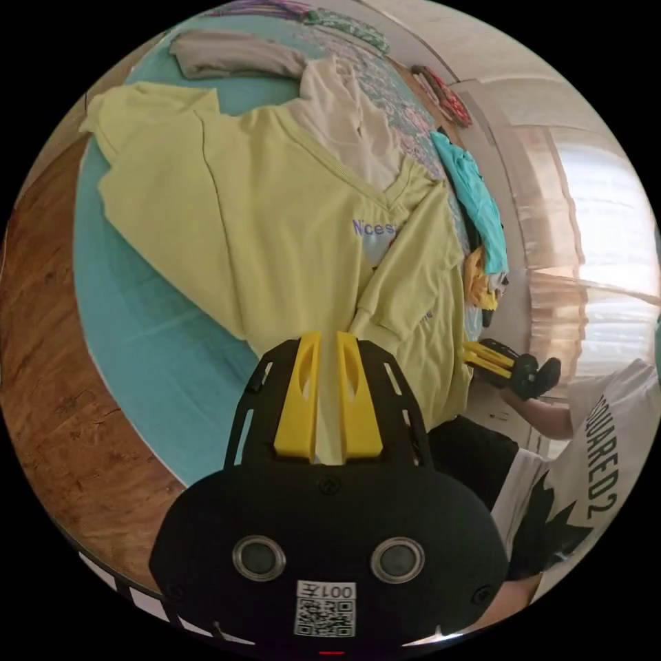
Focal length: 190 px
Q: Tell me how far into the scene point [333, 221] sits, measured from the camera. Answer in millimetres. Digits only.
A: 213
Q: the depth at point [311, 270]? Answer in millimetres. Digits only.
A: 199
Q: Next: point [277, 286] or point [387, 345], which is closer to the camera?
A: point [277, 286]
Q: Compute the norm of the vector from point [333, 221] to point [170, 398]. Answer in millimetres. Digits only.
A: 259
Q: Can you tell how far point [447, 412] is from the camera? Answer in millimetres. Digits only.
A: 406
Q: Which is the more faraway one, point [371, 206] or point [170, 398]?
A: point [371, 206]
